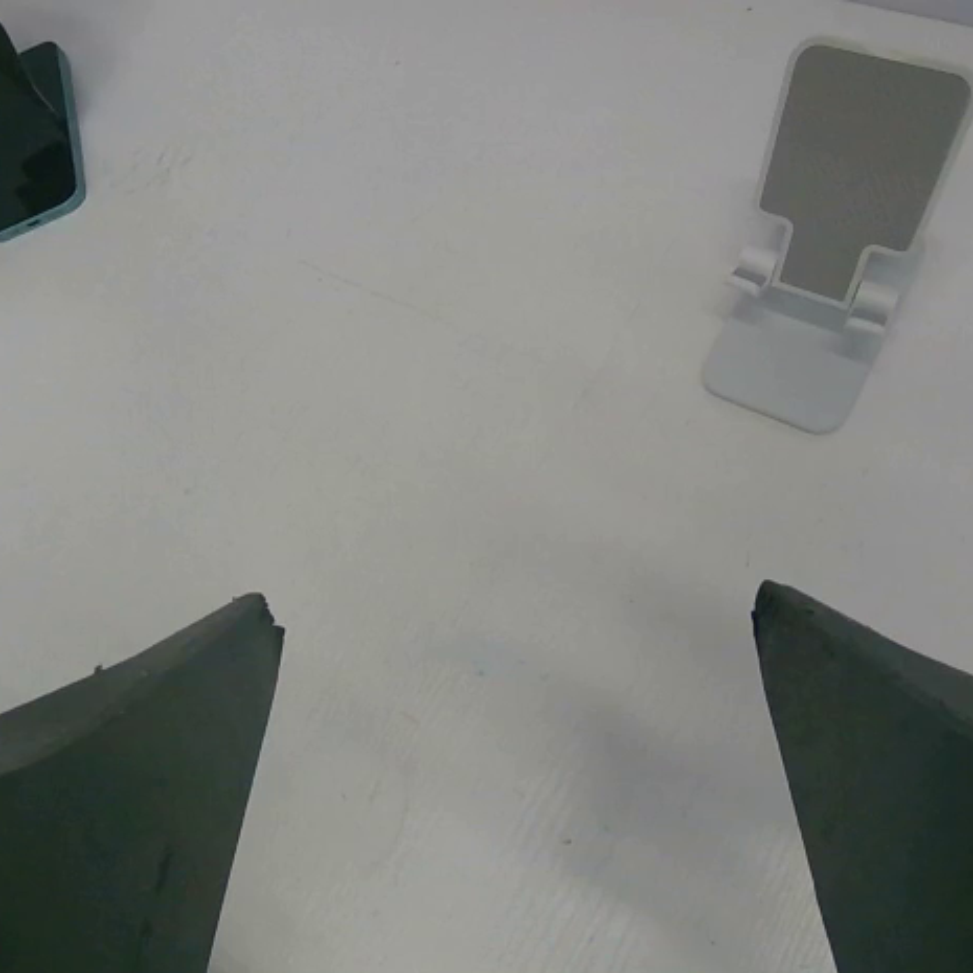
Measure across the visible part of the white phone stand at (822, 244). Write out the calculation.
Real size ≈ 14.3 cm
Endpoints: (761, 412), (892, 58)
Apparent size = √((892 − 761)² + (412 − 58)²) = 377 px
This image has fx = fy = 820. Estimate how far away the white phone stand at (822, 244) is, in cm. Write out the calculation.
Depth = focal length × real size / apparent size = 820 × 14.3 / 377 = 31.1 cm
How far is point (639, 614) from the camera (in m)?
0.349
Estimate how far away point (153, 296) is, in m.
0.469
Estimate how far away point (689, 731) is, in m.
0.329
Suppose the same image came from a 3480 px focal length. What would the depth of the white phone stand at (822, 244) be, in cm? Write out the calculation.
Depth = focal length × real size / apparent size = 3480 × 14.3 / 377 = 132.0 cm
